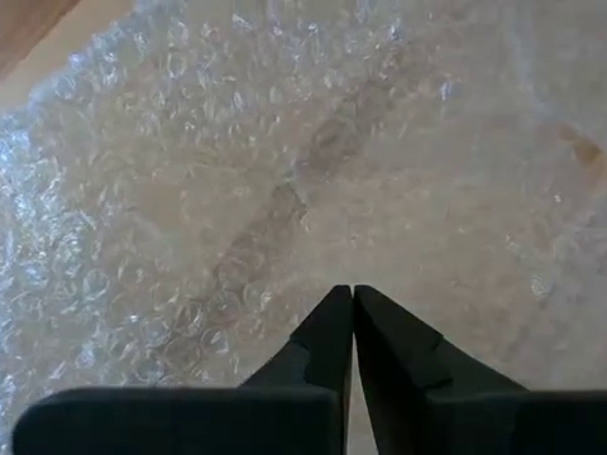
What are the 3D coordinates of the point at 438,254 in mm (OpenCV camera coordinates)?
(50, 10, 152)

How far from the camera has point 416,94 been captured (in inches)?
6.26

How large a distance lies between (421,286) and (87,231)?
0.120m

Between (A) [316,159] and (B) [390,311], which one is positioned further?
(A) [316,159]

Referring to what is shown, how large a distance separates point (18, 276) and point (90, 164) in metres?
0.044

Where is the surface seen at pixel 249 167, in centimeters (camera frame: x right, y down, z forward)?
(-1.9, -2.2, 15.0)

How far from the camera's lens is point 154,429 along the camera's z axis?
3.6 centimetres

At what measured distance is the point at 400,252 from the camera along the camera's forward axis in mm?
151

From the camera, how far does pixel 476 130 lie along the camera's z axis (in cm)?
15.9

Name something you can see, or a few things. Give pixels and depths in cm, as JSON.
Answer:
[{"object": "bubble wrap", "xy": [325, 164], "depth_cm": 15.3}]

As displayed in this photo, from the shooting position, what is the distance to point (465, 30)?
163mm

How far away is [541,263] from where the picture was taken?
6.09 inches

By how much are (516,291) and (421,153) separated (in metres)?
0.064

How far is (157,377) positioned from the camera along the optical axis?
0.137 m

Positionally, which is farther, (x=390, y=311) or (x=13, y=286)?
(x=13, y=286)

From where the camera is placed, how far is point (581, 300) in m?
0.154

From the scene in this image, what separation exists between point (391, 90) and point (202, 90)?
2.82 inches

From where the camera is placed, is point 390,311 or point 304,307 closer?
point 390,311
